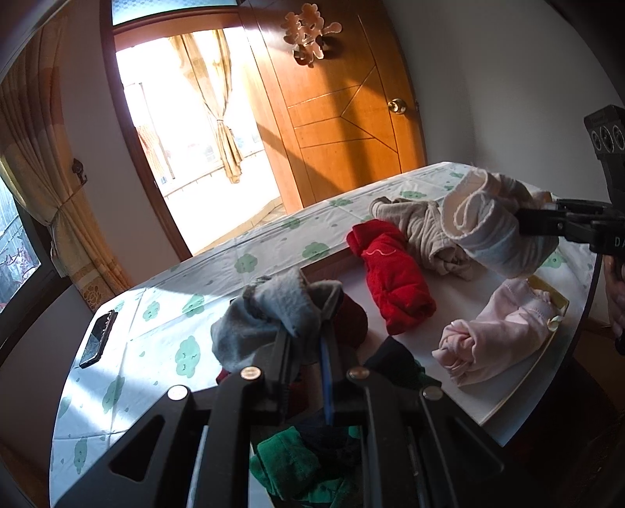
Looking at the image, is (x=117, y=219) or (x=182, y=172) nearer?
(x=117, y=219)

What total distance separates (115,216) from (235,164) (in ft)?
6.11

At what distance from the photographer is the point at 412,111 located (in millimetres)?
673

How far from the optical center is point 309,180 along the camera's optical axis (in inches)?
51.15

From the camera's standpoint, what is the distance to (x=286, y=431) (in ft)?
0.38

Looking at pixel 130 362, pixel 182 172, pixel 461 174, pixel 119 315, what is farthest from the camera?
pixel 182 172

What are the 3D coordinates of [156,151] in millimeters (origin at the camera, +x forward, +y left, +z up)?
(1803, 1453, 1125)

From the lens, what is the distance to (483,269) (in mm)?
221

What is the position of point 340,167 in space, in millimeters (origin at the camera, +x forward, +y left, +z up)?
(1081, -173, 483)

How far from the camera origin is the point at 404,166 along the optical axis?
844 mm

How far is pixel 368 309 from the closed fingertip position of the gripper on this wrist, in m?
0.13

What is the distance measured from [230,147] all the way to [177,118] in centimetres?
70.0

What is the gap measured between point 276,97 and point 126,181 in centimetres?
87.3

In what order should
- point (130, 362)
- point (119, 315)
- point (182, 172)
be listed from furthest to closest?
point (182, 172), point (119, 315), point (130, 362)

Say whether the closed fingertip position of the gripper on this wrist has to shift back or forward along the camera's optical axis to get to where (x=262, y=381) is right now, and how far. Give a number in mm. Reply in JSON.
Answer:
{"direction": "back", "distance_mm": 57}

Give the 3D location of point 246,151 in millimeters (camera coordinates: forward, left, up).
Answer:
(2422, 660, 1312)

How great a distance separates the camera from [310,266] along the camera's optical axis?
289 millimetres

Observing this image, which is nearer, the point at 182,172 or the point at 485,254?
the point at 485,254

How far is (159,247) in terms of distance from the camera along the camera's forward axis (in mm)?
894

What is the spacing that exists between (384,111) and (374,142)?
0.15 metres

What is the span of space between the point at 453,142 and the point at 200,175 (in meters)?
2.22

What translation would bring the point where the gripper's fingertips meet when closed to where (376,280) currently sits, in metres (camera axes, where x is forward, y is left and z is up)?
(0.090, -0.069, 0.021)

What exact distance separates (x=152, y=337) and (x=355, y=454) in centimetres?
32.2

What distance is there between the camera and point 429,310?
18.8cm

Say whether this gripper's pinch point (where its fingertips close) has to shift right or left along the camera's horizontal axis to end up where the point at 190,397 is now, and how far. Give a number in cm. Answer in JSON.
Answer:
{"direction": "left", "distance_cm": 3.7}

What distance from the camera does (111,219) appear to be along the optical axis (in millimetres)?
698

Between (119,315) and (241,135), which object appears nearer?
(119,315)
